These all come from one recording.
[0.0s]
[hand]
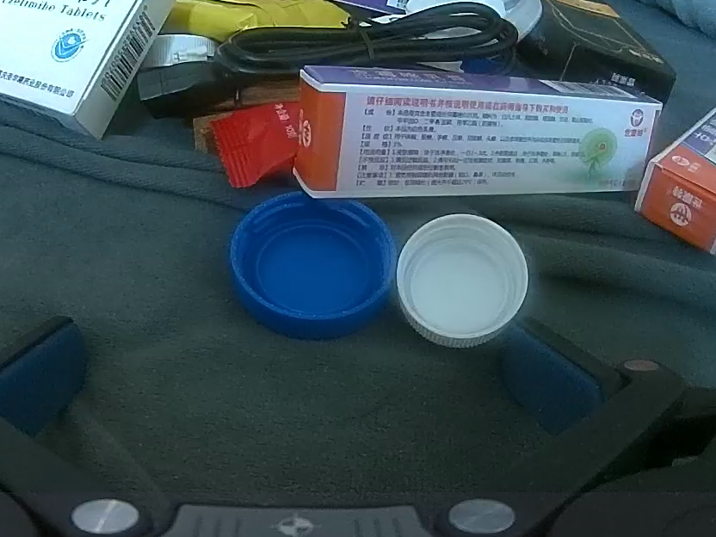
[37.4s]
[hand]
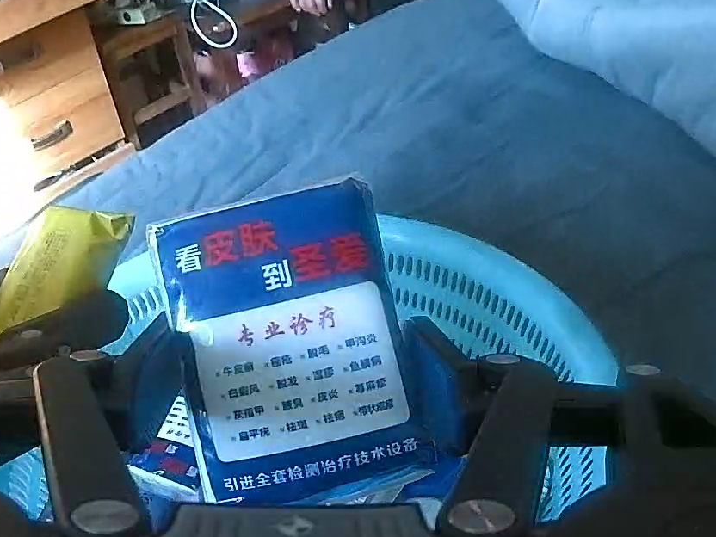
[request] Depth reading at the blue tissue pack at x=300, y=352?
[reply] 0.128 meters.
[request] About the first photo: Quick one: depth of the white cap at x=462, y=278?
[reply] 0.144 meters.
